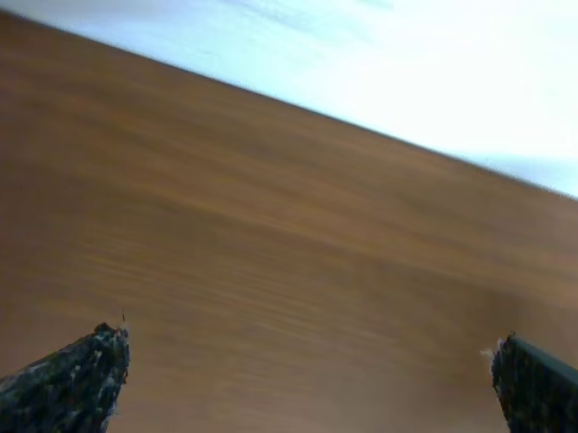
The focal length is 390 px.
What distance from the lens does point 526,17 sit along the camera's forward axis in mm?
280

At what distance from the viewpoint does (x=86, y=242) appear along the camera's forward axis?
391mm

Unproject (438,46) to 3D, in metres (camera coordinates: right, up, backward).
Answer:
(0.130, 0.148, -0.329)

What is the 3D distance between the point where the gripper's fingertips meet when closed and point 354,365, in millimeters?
333

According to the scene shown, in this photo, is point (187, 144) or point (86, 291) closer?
point (86, 291)

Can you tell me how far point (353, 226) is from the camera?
44.0 centimetres

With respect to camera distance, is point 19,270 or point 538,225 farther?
point 538,225

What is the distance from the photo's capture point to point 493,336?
1.416 ft

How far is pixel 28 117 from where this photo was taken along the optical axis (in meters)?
0.415

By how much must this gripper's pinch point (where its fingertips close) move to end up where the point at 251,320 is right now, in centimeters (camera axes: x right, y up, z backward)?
(-4.3, -7.0, -30.0)

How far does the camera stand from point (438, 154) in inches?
19.08

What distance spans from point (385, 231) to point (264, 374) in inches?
7.97

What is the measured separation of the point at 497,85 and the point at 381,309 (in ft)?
0.830

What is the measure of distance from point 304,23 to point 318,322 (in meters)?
0.290

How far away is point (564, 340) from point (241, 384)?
383 mm

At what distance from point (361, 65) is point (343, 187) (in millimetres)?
136

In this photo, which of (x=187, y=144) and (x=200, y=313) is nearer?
(x=200, y=313)

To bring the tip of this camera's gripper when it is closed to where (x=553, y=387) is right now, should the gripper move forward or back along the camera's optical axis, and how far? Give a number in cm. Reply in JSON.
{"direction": "back", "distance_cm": 2.3}

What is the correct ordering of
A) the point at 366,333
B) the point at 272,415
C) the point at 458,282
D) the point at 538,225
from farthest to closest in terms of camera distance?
the point at 538,225, the point at 458,282, the point at 366,333, the point at 272,415

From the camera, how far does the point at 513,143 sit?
16.62 inches

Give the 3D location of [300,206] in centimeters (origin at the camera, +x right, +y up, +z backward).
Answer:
(1.4, 1.1, -43.6)

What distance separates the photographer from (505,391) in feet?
0.294

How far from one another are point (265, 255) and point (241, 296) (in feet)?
0.159

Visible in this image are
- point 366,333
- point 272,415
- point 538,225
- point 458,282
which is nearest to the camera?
point 272,415

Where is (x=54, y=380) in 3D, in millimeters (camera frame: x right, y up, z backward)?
(-42, -29, -73)

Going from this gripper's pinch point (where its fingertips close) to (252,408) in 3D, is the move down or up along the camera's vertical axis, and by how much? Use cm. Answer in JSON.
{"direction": "down", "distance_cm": 14.9}

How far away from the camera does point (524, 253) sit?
1.533 ft
